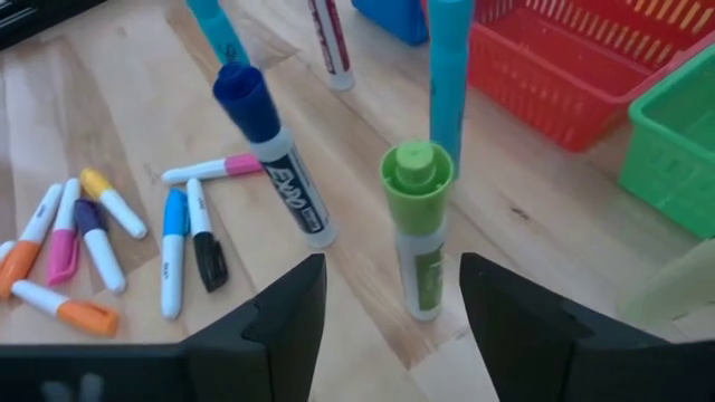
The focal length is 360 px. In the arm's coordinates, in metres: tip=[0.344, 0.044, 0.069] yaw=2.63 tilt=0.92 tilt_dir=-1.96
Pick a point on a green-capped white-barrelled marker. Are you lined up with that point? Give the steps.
Green-capped white-barrelled marker: pixel (415, 230)
Going straight down, the gripper lands at: (407, 329)
Gap right in the picture ≈ 0.007 m
Gap up in the picture ≈ 0.005 m
Picture right, in the arm's axes = (cos(yaw), sin(yaw)) = (cos(2.63), sin(2.63)) = (-0.872, 0.490)
Picture up, in the arm's axes = (-sin(yaw), cos(yaw)) = (-0.490, -0.872)
Move = gap right × picture right + gap up × picture up = 0.007 × (-0.872, 0.490) + 0.005 × (-0.490, -0.872) = (-0.009, -0.001) m
Target = tip + move = (0.344, 0.044) + (-0.009, -0.001) = (0.335, 0.043) m
Distance to move = √((-0.009)² + (-0.001)²) = 0.009 m
Lined up (within 0.02 m)? 0.009 < 0.02, so yes
